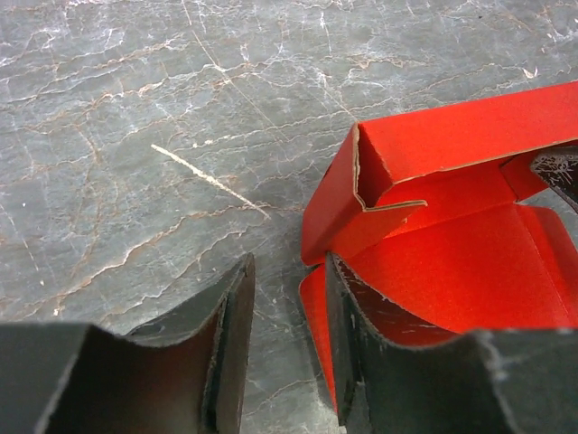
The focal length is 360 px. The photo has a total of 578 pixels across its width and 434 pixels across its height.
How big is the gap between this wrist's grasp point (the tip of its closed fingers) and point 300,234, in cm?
3.1

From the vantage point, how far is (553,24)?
0.250 metres

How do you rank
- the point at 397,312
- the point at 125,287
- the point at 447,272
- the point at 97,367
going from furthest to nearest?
the point at 447,272
the point at 125,287
the point at 397,312
the point at 97,367

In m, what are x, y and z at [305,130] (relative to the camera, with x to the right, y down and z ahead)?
(0.006, -0.048, 0.194)

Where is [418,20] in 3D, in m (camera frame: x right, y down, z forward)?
(0.081, -0.129, 0.229)

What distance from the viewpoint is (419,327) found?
76mm

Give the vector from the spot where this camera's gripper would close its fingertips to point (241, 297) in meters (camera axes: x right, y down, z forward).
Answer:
(-0.015, 0.006, -0.036)

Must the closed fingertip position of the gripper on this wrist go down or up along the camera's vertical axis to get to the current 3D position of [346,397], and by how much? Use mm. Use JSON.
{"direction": "down", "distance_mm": 29}

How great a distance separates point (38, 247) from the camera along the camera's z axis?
156mm

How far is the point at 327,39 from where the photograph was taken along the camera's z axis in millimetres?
213

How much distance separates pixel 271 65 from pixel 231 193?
3.15 inches

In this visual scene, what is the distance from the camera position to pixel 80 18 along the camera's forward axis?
189mm

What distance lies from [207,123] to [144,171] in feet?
0.132

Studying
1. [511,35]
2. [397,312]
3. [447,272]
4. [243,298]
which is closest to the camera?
[397,312]

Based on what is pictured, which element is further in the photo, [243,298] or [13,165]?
[13,165]

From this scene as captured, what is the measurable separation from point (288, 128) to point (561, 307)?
0.171 m

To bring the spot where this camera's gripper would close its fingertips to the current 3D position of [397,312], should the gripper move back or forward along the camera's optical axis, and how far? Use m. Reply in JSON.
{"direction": "back", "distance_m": 0.062}

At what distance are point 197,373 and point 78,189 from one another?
5.45 inches

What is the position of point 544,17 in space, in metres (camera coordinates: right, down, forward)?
(0.178, -0.143, 0.250)

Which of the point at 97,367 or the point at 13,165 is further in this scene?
the point at 13,165

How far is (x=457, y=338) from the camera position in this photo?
3.8cm

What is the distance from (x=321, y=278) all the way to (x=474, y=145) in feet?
0.290

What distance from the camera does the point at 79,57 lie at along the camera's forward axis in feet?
0.601

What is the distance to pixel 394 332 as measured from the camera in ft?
0.239

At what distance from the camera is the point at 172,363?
52 mm

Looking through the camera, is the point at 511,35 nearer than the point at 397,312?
No

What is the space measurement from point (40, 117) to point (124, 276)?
0.090m
